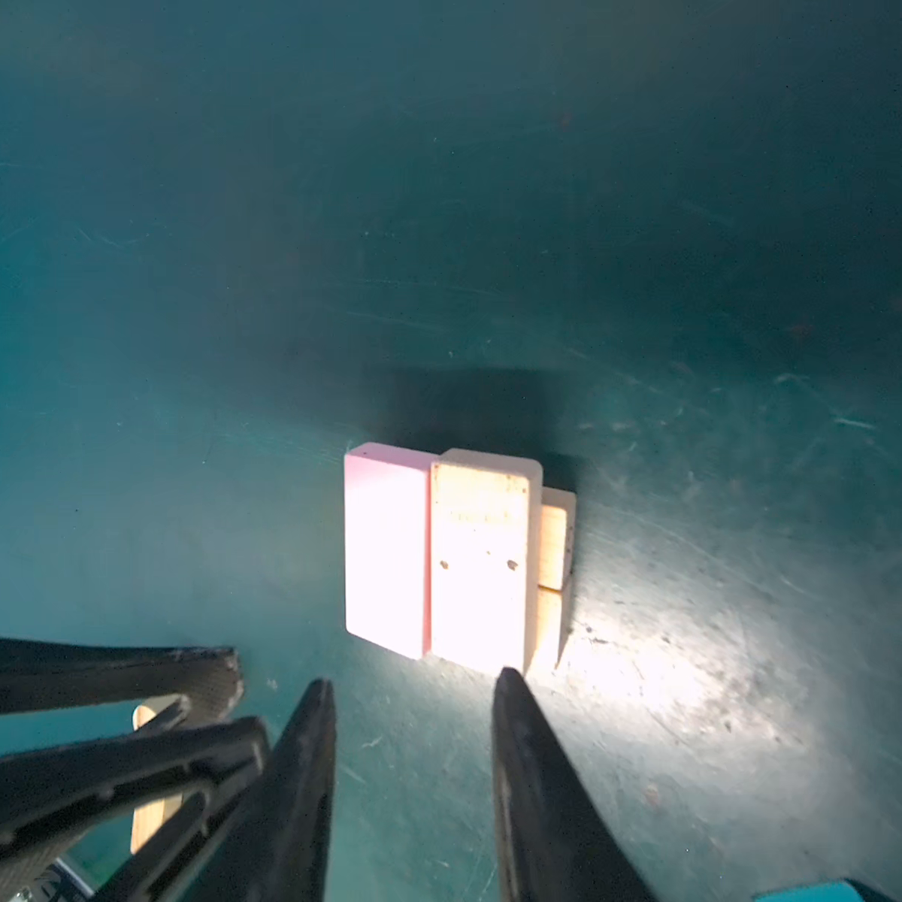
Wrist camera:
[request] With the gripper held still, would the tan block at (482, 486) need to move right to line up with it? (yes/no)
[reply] No
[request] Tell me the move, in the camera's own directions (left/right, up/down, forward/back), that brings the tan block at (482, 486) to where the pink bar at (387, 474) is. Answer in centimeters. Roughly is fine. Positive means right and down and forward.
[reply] (-3, +0, +2)
